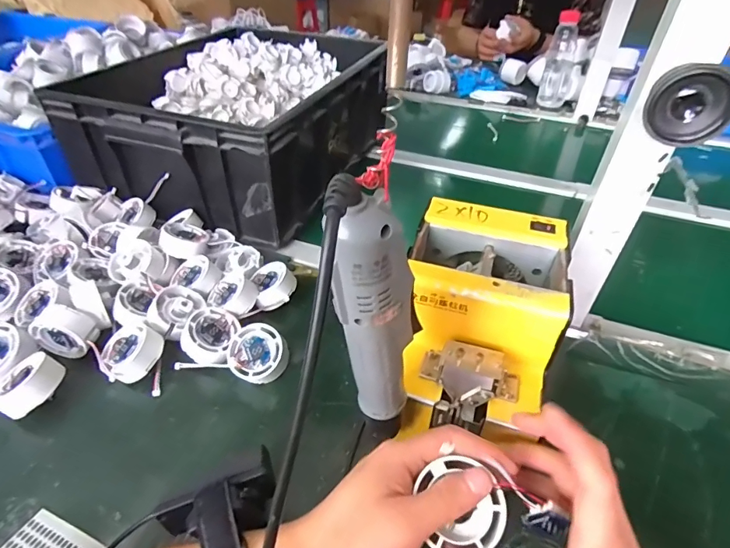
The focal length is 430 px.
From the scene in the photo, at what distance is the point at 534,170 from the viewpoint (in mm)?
1159

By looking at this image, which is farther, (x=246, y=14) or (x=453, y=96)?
(x=246, y=14)

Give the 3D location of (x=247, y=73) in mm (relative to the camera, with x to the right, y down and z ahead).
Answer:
(-205, -349, 755)

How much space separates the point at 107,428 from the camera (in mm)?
392

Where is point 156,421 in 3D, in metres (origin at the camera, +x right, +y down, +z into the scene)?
(-0.193, 0.136, 0.400)

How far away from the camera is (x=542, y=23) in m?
1.429

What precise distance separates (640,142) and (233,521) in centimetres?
39.8

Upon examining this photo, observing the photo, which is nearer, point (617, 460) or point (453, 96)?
point (617, 460)

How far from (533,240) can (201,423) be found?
33.7 centimetres

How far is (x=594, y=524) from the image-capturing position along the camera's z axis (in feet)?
0.725

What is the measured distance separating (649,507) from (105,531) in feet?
1.378

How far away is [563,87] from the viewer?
1032 mm

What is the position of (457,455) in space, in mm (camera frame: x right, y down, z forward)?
(57, 112, 266)

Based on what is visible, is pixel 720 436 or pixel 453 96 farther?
pixel 453 96

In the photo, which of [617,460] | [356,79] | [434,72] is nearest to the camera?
[617,460]

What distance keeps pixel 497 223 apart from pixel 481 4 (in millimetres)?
1499

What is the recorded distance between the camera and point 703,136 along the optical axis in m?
0.302

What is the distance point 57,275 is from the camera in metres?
0.509

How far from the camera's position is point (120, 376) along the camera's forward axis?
407 mm

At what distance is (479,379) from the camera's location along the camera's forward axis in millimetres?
320

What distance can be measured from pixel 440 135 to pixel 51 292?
0.989 meters

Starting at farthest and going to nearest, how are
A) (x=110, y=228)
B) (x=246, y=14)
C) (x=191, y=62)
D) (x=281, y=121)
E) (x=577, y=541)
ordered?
(x=246, y=14), (x=191, y=62), (x=110, y=228), (x=281, y=121), (x=577, y=541)

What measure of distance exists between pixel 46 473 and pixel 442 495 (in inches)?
13.21
